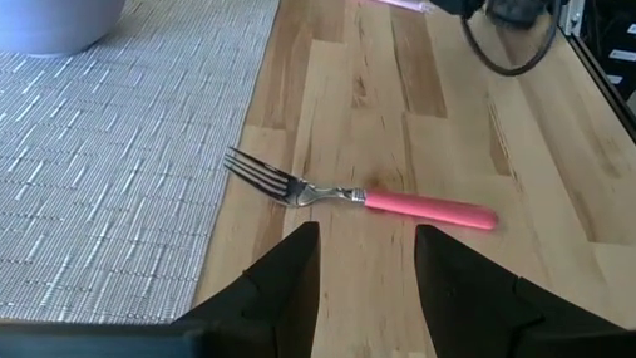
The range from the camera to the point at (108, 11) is 35 centimeters.
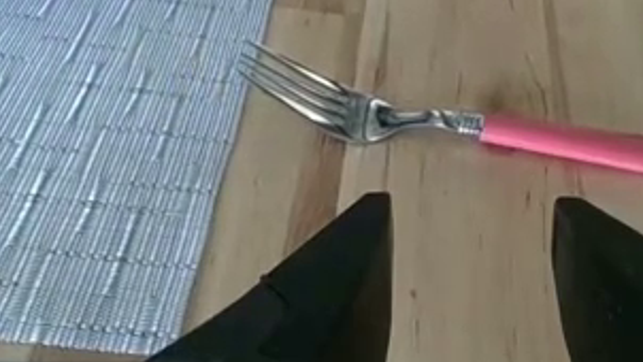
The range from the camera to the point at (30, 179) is 27 centimeters.
